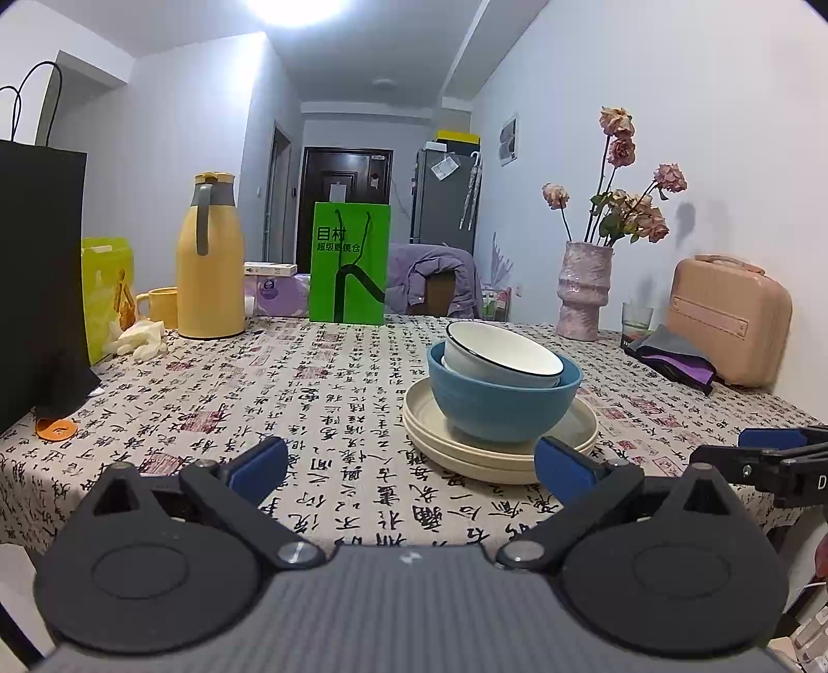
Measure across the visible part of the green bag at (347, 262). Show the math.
Actual span ≈ 16.8 cm
Edges: (311, 261), (386, 265)
Apparent span = √((386 − 311)² + (265 − 261)²) = 75 px
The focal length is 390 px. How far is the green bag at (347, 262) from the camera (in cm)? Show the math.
Depth = focal length × actual span ÷ apparent span = 390 × 16.8 ÷ 75 = 87.4 cm
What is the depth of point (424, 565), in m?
0.056
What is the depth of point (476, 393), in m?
0.299
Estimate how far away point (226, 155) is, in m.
2.533
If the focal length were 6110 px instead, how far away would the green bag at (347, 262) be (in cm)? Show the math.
Depth = focal length × actual span ÷ apparent span = 6110 × 16.8 ÷ 75 = 1368.6 cm
